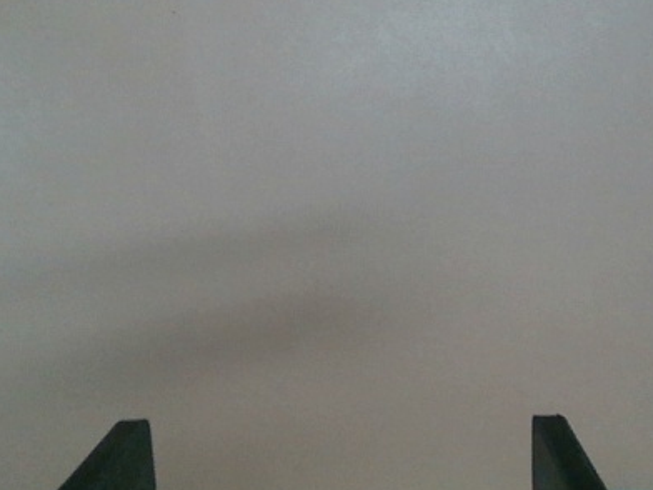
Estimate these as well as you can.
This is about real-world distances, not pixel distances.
Query: How far does point (643, 95) sit from point (149, 220)?
Result: Around 53.4 cm
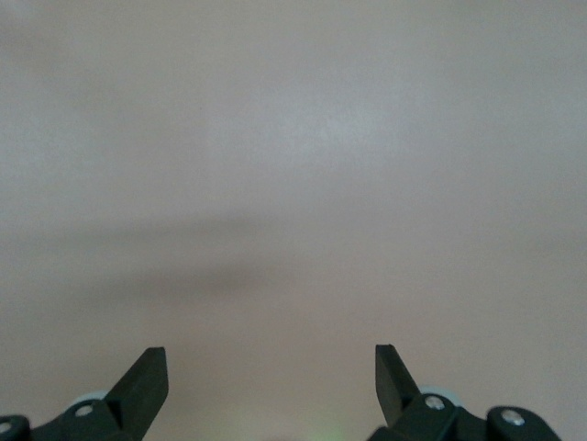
Query: How far does point (231, 157) sit from point (404, 62)?
Result: Around 33.8 cm
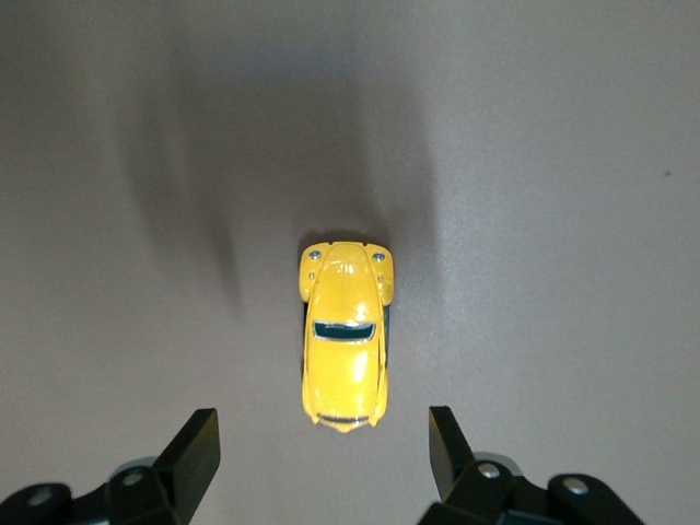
Query: How far does point (680, 334) sit from point (296, 168)?
Result: Around 21.7 cm
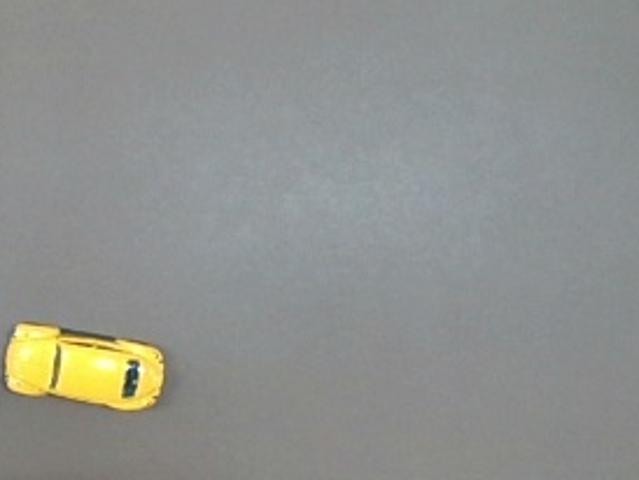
Query: How far does point (332, 182) sit from point (467, 19)?
Result: Around 14.1 cm
